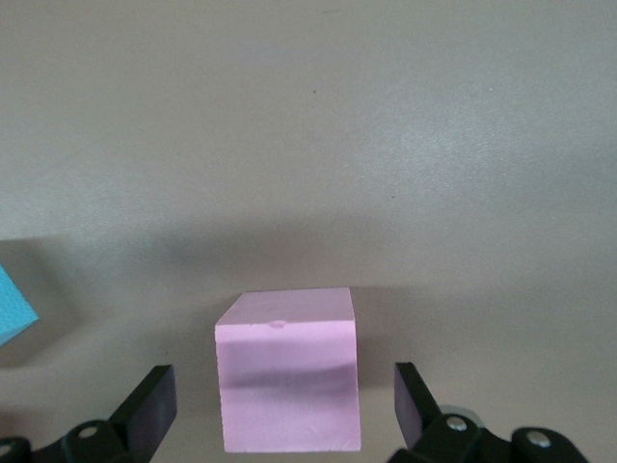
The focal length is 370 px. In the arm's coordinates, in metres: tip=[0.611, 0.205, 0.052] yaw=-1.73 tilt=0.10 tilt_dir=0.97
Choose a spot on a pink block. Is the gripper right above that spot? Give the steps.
Pink block: at (285, 367)
Where the gripper would land: (286, 368)
Offset right in the picture ~ 0.000 m
Offset up in the picture ~ 0.002 m
Picture right, in the arm's axes = (cos(yaw), sin(yaw)) = (cos(-1.73), sin(-1.73)) = (-0.159, -0.987)
Picture up, in the arm's axes = (-sin(yaw), cos(yaw)) = (0.987, -0.159)
Move = offset right * picture right + offset up * picture up = 0.000 * (-0.159, -0.987) + 0.002 * (0.987, -0.159) = (0.002, 0.000) m
Goal = tip + move = (0.611, 0.205) + (0.002, 0.000) = (0.613, 0.205) m
Length of the move = sqrt(0.002**2 + 0.000**2) = 0.002 m
Lined up (within 0.02 m)? 0.002 < 0.02, so yes
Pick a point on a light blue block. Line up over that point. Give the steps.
Light blue block: at (14, 308)
Where the gripper would land: (286, 368)
Offset right in the picture ~ -0.171 m
Offset up in the picture ~ 0.013 m
Picture right, in the arm's axes = (cos(yaw), sin(yaw)) = (cos(-1.73), sin(-1.73)) = (-0.159, -0.987)
Picture up, in the arm's axes = (-sin(yaw), cos(yaw)) = (0.987, -0.159)
Move = offset right * picture right + offset up * picture up = -0.171 * (-0.159, -0.987) + 0.013 * (0.987, -0.159) = (0.040, 0.167) m
Goal = tip + move = (0.611, 0.205) + (0.040, 0.167) = (0.651, 0.372) m
Length of the move = sqrt(0.040**2 + 0.167**2) = 0.172 m
Lined up already (within 0.02 m)? 0.172 >= 0.02, so no
